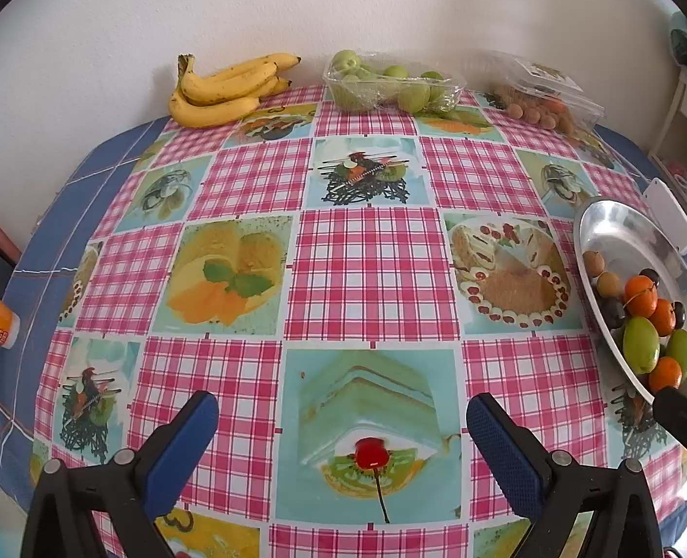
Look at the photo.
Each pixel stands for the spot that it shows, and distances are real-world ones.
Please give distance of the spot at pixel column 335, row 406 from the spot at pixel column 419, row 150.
The actual distance between the spot at pixel column 335, row 406 and the spot at pixel column 419, row 150 is close to 28.0 cm.
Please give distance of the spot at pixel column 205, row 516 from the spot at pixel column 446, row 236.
The actual distance between the spot at pixel column 205, row 516 and the spot at pixel column 446, row 236 is close to 28.5 cm.
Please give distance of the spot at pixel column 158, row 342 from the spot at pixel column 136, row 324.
The actual distance between the spot at pixel column 158, row 342 and the spot at pixel column 136, row 324 is close to 3.6 cm.
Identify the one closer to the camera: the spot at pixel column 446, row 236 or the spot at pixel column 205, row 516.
Comparing the spot at pixel column 446, row 236 and the spot at pixel column 205, row 516, the smaller distance from the camera belongs to the spot at pixel column 205, row 516.
